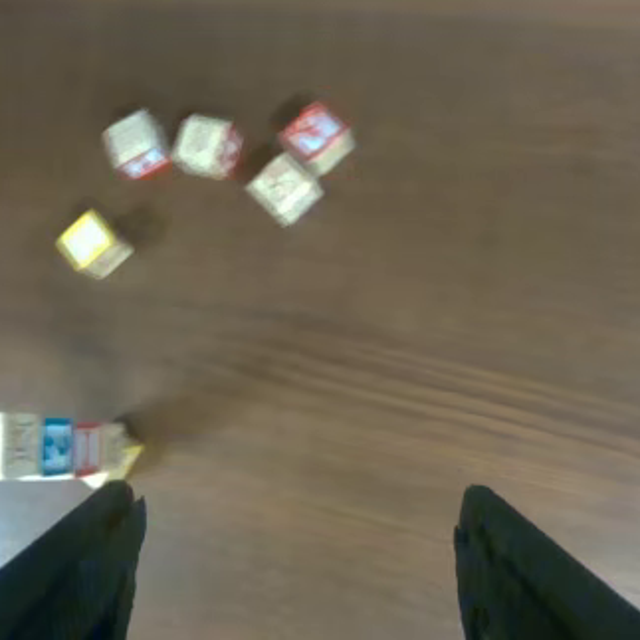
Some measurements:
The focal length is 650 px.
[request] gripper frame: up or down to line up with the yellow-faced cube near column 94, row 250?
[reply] Go down.
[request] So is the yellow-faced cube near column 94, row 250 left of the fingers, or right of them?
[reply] Left, no doubt.
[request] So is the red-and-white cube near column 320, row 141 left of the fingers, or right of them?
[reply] Right, no doubt.
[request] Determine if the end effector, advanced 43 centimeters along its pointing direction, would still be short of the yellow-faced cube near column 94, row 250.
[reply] Nope
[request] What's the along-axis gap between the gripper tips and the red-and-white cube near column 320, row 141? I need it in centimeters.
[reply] About 34.3 centimeters along the axis.
